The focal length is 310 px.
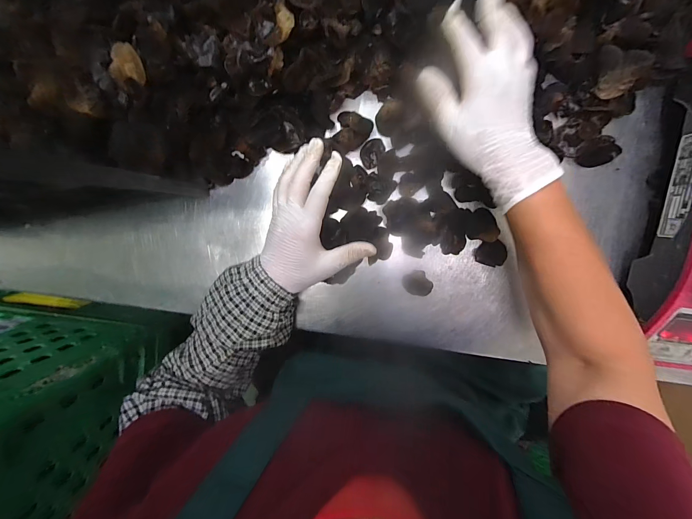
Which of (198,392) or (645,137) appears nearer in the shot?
(198,392)

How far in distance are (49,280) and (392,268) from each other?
0.43m

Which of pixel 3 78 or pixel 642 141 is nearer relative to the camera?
pixel 3 78

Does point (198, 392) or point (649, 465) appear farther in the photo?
point (198, 392)

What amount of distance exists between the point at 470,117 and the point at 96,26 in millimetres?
328

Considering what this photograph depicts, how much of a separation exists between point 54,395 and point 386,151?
393 mm

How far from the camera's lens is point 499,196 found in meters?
0.27

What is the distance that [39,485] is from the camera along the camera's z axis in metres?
0.27

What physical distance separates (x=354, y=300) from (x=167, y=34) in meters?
0.31

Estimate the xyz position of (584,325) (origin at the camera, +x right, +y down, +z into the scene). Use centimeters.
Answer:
(19.5, 5.4, 25.1)

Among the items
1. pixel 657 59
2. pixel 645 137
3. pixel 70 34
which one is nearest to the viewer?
pixel 70 34

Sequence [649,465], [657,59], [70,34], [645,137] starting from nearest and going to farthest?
[649,465], [70,34], [657,59], [645,137]

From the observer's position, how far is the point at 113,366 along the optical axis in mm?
349

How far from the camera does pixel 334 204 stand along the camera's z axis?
0.36 metres

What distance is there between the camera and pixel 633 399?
0.745 feet

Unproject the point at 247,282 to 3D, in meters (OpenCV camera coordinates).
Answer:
(-0.099, 0.023, 0.311)

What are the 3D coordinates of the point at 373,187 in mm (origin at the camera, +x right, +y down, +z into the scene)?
(29, -76, 326)

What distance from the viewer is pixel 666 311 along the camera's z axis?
0.30 m

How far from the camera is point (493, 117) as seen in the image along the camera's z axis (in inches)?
10.03

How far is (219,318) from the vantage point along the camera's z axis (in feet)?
1.01

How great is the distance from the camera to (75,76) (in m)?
0.24

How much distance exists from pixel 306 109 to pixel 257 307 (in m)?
0.20

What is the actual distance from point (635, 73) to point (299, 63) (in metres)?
0.32
